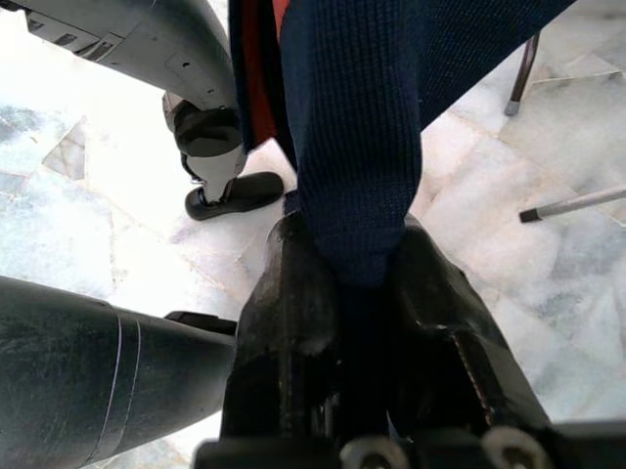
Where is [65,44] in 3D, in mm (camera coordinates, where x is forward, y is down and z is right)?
(271, -127, -173)

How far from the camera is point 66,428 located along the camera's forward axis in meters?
0.166

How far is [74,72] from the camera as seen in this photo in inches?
33.26

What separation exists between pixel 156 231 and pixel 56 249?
194mm

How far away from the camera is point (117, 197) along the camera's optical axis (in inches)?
30.76

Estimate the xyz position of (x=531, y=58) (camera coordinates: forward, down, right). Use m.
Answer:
(0.787, -0.342, 0.435)

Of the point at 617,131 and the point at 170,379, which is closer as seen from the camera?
the point at 170,379

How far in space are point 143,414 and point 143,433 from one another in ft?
0.047

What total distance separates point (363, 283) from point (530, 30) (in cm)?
7.5

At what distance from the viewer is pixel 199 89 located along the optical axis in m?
0.367

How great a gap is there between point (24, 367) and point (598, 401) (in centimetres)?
88.4

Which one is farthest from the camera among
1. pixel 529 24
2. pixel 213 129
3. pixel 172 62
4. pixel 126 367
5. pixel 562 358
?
pixel 562 358

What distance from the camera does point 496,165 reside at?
819mm

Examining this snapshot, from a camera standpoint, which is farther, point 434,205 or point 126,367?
point 434,205

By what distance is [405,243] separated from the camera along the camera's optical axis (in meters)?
0.070

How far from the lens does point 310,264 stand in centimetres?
6.5

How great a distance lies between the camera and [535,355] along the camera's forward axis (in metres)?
0.732

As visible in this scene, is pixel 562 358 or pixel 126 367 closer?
pixel 126 367

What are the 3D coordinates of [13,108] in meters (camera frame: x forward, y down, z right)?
(0.824, -0.252, -0.635)

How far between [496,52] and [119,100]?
0.898 meters

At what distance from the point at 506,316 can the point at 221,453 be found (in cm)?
79.5

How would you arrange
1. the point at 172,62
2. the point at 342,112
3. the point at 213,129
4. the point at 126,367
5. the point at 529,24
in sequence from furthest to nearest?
1. the point at 213,129
2. the point at 172,62
3. the point at 126,367
4. the point at 529,24
5. the point at 342,112

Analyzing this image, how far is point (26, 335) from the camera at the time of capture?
0.515 ft
